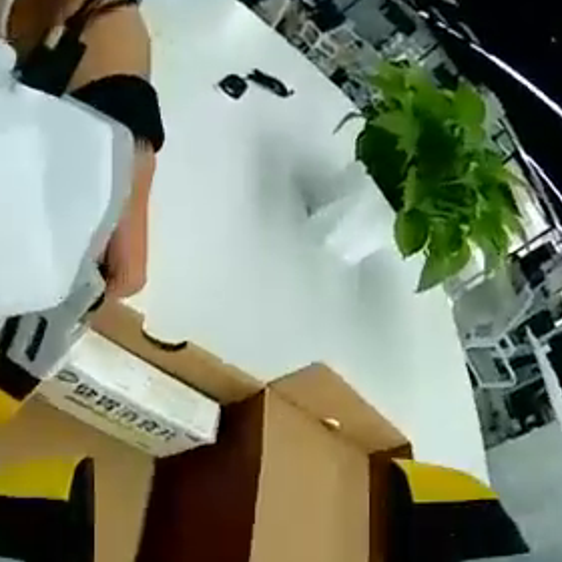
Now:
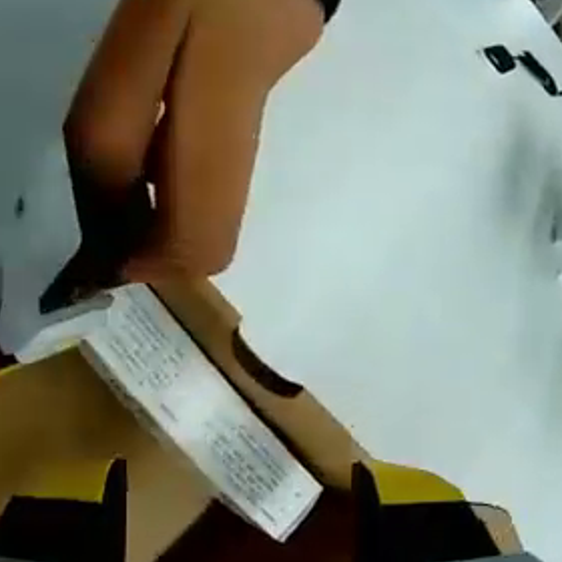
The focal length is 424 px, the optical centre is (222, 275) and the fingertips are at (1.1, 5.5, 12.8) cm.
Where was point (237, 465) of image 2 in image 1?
[170, 403]
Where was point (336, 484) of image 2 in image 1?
[228, 400]
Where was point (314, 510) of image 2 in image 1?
[221, 421]
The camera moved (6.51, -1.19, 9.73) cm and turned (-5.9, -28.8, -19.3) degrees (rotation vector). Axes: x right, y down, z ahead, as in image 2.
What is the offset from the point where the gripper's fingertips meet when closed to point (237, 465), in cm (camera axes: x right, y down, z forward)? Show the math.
Same point in image 1: (170, 403)
Lens distortion: significant, but it mostly cancels in the depth
Corrected for the turn = (170, 403) rotated by (5.9, 28.8, 19.3) degrees = (351, 373)
Shift in x = 351 - 237 = 114 px
Pixels from centre = 351 - 222 = 129 px
Depth = (focal length · move right - pixels from centre · move ahead) / shift = (424 · 6.51 - 129 · 9.73) / 114 = (2760.24 - 1255.17) / 114 = 1505.07 / 114 = 13.2 cm
Right of the camera ≈ 0.5 cm
Down from the camera ≈ 6.4 cm
Offset = (right, down, depth) - fingertips = (0.5, 6.4, 13.2) - (1.1, 5.5, 12.8) = (-0.6, 0.9, 0.4) cm
If I closed now, would that point be between the fingertips? yes
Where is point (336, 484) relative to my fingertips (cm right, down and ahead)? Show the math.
Same point in image 1: (228, 400)
Lens distortion: too large to triangulate
Depth ≈ 15.0 cm
Right of the camera ≈ 4.5 cm
Down from the camera ≈ 8.4 cm
Offset = (right, down, depth) - fingertips = (4.5, 8.4, 15.0) - (1.1, 5.5, 12.8) = (3.4, 2.9, 2.2) cm
If I closed now, would that point be between the fingertips? no
